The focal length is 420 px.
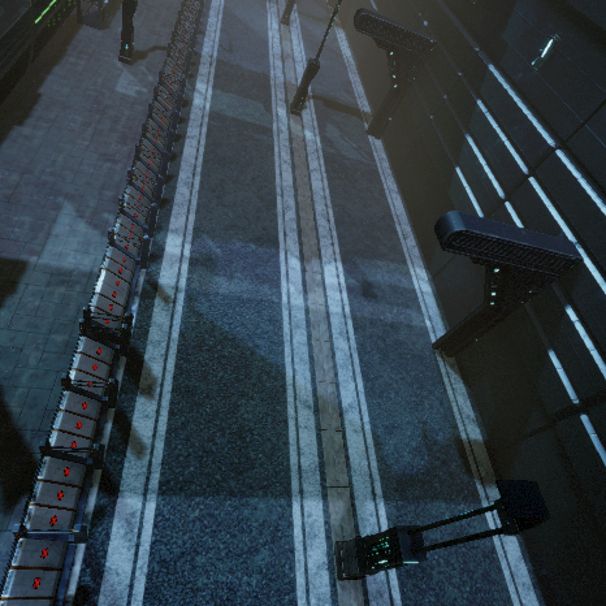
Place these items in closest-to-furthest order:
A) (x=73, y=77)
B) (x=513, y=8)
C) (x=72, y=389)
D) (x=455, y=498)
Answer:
1. (x=72, y=389)
2. (x=455, y=498)
3. (x=513, y=8)
4. (x=73, y=77)

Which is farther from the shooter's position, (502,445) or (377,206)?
(377,206)

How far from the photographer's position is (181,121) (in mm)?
15397

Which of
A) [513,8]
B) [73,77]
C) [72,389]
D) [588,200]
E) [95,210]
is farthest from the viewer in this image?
[73,77]

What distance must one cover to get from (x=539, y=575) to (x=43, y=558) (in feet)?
34.1

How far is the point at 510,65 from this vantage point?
13032 mm

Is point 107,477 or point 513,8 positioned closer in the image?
point 107,477

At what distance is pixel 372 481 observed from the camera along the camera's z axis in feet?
33.6

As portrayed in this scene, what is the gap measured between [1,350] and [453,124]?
15.5 metres

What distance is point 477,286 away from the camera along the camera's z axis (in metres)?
13.2

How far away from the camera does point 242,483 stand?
913cm

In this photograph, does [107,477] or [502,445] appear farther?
[502,445]

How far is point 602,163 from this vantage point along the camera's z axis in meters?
9.91

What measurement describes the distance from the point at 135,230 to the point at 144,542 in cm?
733

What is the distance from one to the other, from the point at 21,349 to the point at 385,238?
39.6 feet

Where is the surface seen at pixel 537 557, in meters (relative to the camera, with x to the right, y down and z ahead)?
(5.43, 5.83, 10.47)

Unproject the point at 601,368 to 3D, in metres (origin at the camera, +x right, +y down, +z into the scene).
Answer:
(6.37, 1.35, 9.31)

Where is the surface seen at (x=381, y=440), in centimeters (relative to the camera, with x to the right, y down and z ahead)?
(196, 340, 1096)

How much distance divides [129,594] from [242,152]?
1360cm

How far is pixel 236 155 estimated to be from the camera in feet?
50.7

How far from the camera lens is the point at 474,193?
13.9m

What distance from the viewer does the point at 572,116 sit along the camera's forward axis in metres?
10.8

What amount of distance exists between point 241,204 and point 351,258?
4254 millimetres
